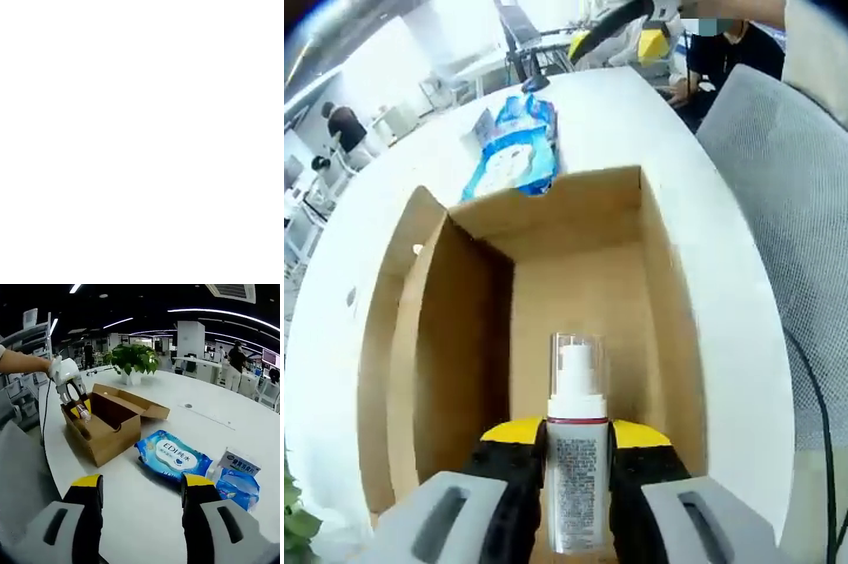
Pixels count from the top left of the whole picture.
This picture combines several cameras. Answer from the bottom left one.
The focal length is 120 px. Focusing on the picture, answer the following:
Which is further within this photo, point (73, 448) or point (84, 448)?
point (73, 448)

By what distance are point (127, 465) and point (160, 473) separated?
0.095 meters

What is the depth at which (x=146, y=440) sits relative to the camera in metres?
0.302

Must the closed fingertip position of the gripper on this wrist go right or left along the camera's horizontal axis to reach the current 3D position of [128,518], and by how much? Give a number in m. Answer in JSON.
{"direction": "left", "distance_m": 0.036}

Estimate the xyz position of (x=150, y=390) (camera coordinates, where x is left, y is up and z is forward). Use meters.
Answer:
(-0.061, 0.201, 0.715)

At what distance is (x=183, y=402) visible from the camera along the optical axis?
1.901 ft

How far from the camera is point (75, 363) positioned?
0.270m

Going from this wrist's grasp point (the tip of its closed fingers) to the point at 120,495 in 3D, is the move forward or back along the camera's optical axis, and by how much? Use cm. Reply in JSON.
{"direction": "forward", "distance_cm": 10.1}

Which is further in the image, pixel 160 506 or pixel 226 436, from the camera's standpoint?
pixel 226 436

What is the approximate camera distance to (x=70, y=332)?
166.29 inches

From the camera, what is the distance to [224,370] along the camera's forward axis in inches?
82.95

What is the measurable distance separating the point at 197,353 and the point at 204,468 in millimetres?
5558

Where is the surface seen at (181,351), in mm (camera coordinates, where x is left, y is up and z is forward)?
(-1853, 3285, 4646)

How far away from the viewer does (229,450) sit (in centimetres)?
23.3

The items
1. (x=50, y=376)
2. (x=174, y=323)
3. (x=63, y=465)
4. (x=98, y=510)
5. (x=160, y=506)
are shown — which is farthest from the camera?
(x=174, y=323)

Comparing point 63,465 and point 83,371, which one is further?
point 83,371

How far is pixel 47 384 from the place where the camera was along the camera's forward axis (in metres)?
1.178

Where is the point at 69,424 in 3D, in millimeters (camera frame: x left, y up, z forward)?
(249, -2, 382)

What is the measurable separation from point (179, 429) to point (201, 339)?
18.947 feet

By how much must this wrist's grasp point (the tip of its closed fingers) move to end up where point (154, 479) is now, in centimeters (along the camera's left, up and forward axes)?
(-1.9, -7.4, 13.4)

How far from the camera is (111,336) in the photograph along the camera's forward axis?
17.421 ft

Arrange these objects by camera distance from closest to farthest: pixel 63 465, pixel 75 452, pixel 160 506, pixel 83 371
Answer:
pixel 160 506 → pixel 63 465 → pixel 75 452 → pixel 83 371

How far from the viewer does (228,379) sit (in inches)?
78.56

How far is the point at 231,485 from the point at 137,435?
0.272 m

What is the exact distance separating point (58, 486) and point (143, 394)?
58.8cm

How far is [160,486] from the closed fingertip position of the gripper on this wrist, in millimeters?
148

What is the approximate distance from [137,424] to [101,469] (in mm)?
151
